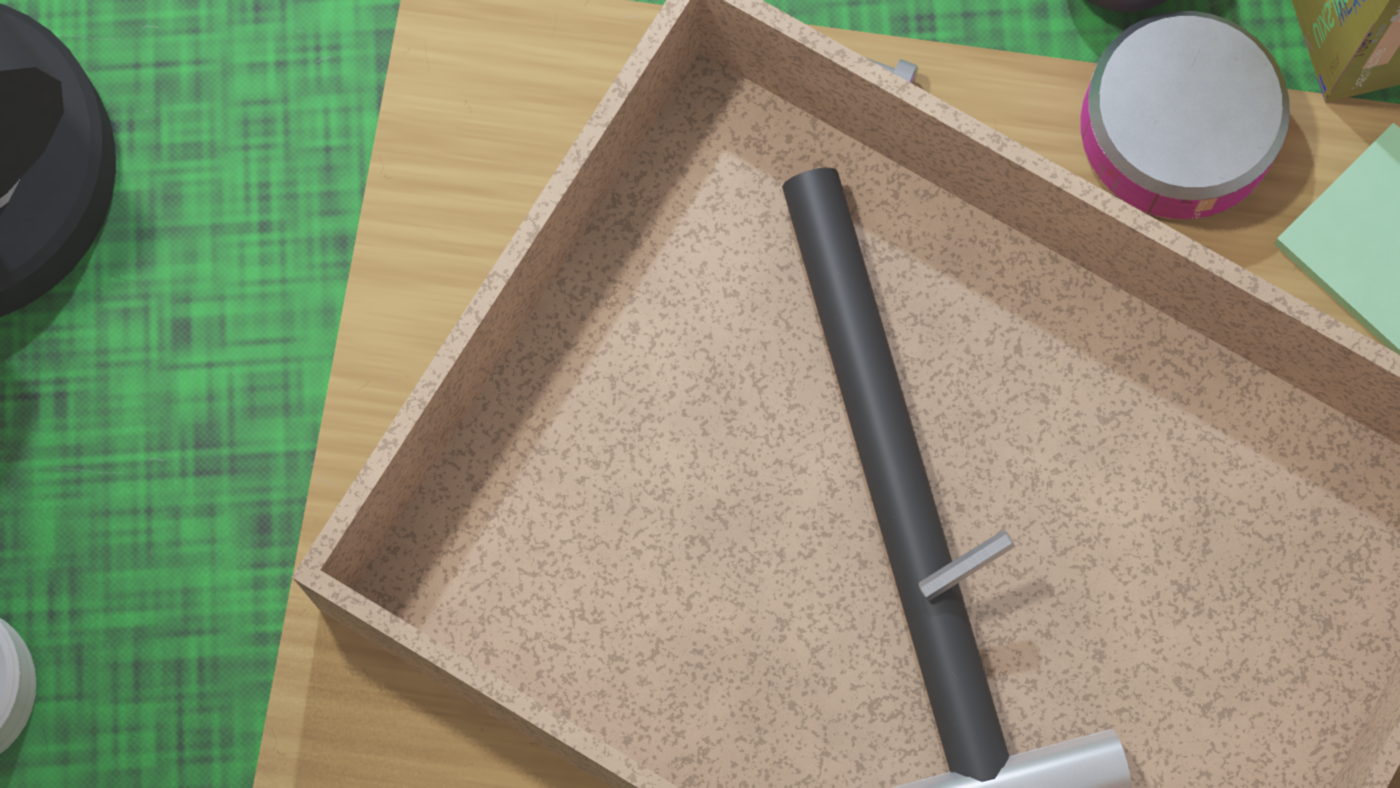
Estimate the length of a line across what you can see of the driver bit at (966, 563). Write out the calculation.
Actual size ≈ 4.2 cm
Opposite edges: (922, 592), (1010, 537)
Apparent size = √((1010 - 922)² + (592 - 537)²) = 104 px
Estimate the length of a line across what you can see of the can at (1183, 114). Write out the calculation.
Actual size ≈ 8.4 cm
Opposite edges: (1096, 66), (1271, 163)
Apparent size = √((1271 - 1096)² + (163 - 66)²) = 200 px
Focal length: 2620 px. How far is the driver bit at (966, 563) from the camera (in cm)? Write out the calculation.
Distance from the camera = focal length × actual size / apparent size = 2620 × 4.2 / 104 = 105.8 cm
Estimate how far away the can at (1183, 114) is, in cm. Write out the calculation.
Distance from the camera = focal length × actual size / apparent size = 2620 × 8.4 / 200 = 110.0 cm
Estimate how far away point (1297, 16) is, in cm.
114.9
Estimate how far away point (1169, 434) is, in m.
1.101
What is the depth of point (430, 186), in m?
1.133
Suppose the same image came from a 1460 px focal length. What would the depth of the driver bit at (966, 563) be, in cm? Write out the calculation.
Distance from the camera = focal length × actual size / apparent size = 1460 × 4.2 / 104 = 59.0 cm
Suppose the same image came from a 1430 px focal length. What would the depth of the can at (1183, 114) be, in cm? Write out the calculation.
Distance from the camera = focal length × actual size / apparent size = 1430 × 8.4 / 200 = 60.1 cm
